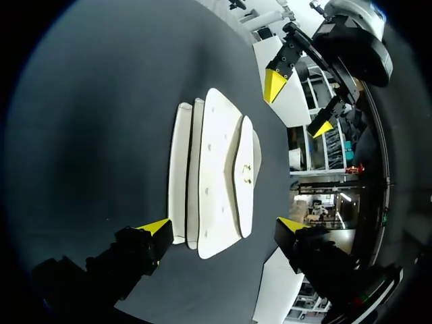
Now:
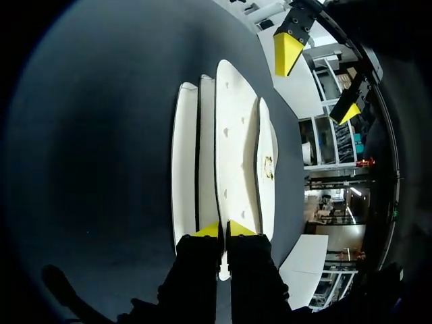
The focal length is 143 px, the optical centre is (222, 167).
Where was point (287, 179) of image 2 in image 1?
[271, 184]
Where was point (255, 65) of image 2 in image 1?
[246, 78]
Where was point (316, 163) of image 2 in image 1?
[305, 169]
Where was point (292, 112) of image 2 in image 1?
[281, 121]
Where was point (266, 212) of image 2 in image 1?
[245, 210]
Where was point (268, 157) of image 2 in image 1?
[247, 165]
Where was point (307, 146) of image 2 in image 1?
[297, 152]
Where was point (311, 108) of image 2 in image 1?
[299, 118]
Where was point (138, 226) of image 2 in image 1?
[143, 217]
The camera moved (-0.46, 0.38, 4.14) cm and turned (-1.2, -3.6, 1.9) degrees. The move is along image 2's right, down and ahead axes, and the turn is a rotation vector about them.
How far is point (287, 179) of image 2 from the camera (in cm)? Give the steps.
Match in image 1: (271, 184)
Lens distortion: too large to triangulate
Depth by eye ~ 39.5 cm
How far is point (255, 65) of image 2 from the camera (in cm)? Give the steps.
Match in image 1: (246, 78)
Lens distortion: too large to triangulate
Depth by eye ~ 32.0 cm
